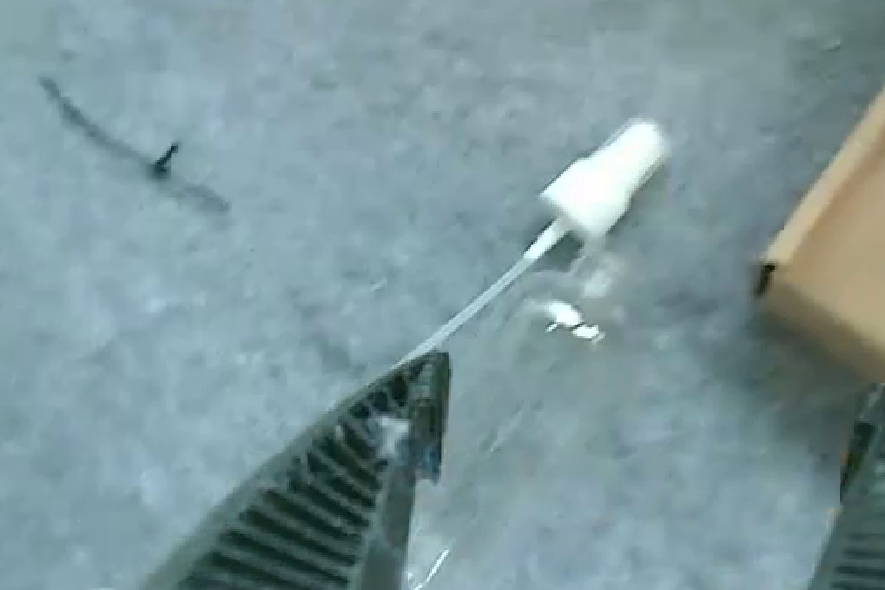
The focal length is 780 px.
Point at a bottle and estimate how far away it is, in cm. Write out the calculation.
Position in the image: (530, 387)
Opposite edges: (408, 584), (607, 257)
Span in the image = √((607 - 408)² + (584 - 257)²) = 383 px
Actual span ≈ 11.3 cm
Depth = focal length · actual span / span in the image = 780 · 11.3 / 383 = 23.0 cm
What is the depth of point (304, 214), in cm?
27.2
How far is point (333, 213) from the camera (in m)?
0.270
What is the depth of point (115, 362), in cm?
26.9
